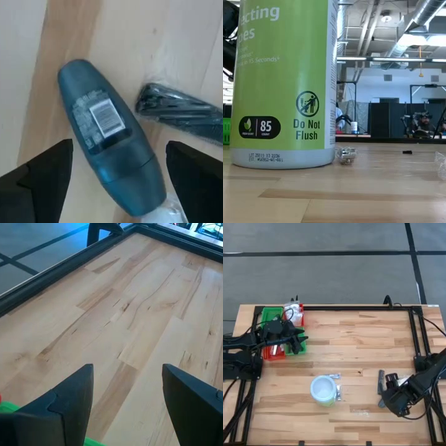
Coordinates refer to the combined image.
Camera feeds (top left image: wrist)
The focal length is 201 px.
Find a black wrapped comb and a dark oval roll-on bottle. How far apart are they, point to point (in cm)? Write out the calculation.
Black wrapped comb: at (208, 123), depth ≈ 16.3 cm
Dark oval roll-on bottle: at (106, 162), depth ≈ 12.8 cm
Gap in the image plane ≈ 8.8 cm
Depth gap = 16.3 - 12.8 = 3.5 cm
Distance = √(gap in the image plane² + depth gap²) = √(8.8² + 3.5²) = 9.5 cm
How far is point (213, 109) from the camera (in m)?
0.16
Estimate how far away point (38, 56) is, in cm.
15.3
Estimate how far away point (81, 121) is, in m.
0.13
